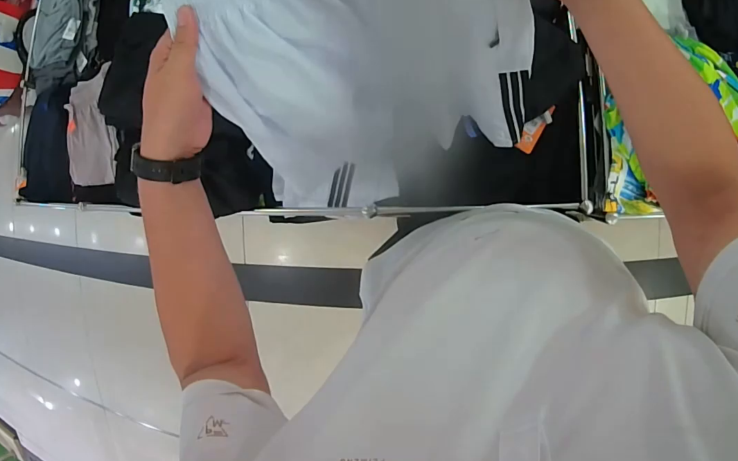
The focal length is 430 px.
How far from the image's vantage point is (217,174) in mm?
759

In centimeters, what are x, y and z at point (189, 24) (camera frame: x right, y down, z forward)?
(-14.4, -15.5, 28.5)

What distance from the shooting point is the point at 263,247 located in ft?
5.779

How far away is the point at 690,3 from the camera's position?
641 millimetres

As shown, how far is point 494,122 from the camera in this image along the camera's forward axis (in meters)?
0.501

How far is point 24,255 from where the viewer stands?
5.273ft

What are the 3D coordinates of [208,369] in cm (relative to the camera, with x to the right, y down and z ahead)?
(-15.4, 13.7, 37.7)

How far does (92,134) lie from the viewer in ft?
3.035

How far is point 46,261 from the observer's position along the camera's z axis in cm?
164.9

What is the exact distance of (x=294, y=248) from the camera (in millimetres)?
1714

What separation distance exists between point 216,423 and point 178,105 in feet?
0.829

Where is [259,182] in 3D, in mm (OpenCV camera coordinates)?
(-223, -94, 843)

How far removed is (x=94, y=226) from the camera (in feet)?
6.828
